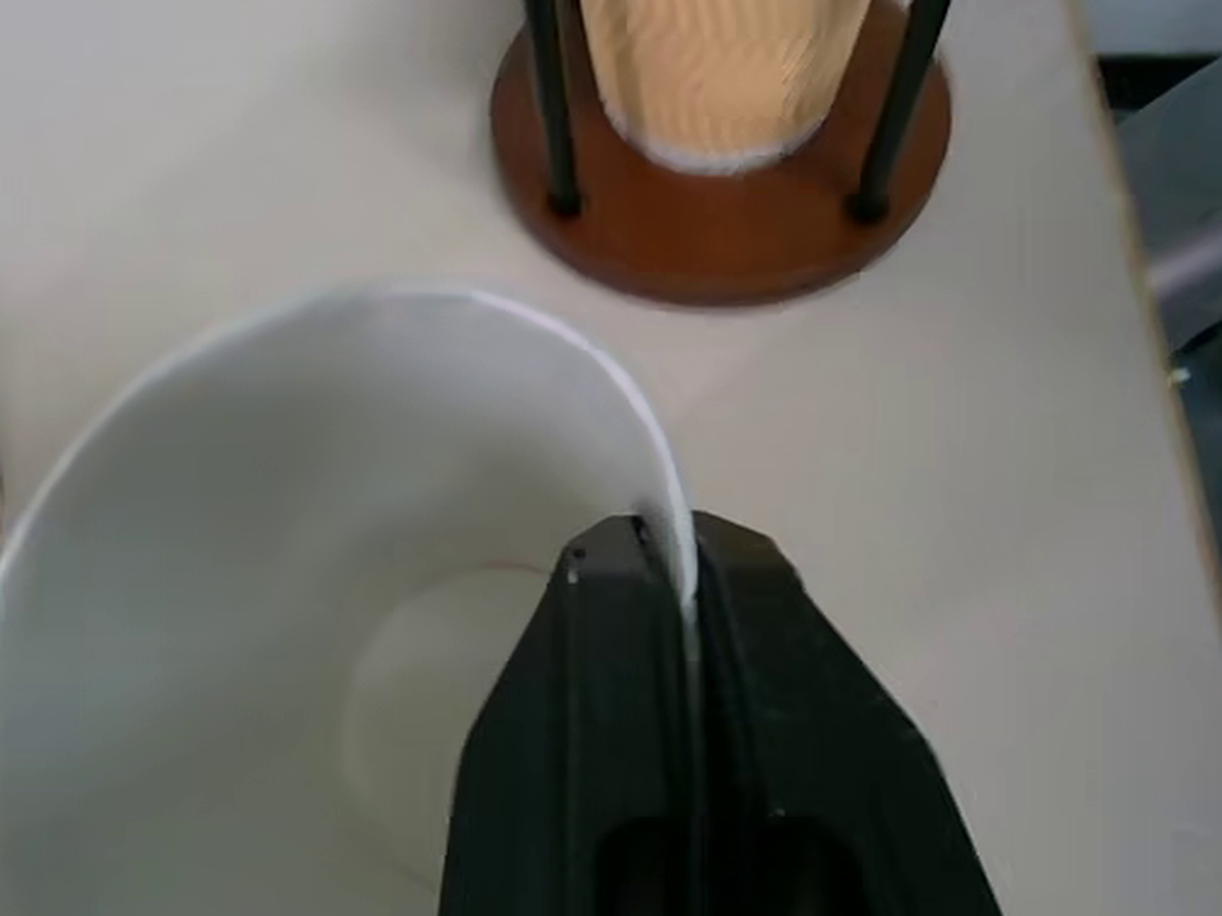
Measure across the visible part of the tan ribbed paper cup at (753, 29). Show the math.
True size ~ 5.7 cm
Opposite edges: (586, 29), (858, 29)
Size in the image = 858 - 586 = 272 px
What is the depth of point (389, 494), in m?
0.13
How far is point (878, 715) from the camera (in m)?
0.06
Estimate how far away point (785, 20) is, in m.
0.18
